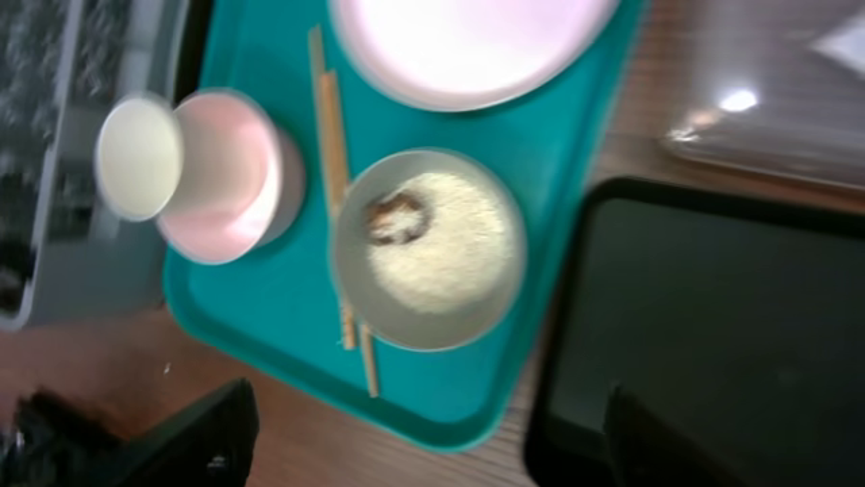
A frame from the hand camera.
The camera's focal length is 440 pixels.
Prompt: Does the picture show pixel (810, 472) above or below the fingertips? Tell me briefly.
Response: Pixel (810, 472) appears below the fingertips in the picture.

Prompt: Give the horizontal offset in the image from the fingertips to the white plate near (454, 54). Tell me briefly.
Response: I'd say 0.015 m right.

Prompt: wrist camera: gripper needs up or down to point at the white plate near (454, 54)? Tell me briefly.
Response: Should be up.

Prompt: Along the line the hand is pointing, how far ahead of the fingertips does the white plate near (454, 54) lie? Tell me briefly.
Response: 0.240 m.

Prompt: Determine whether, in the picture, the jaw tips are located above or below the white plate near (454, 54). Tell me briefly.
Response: In the picture, the jaw tips are below the white plate near (454, 54).

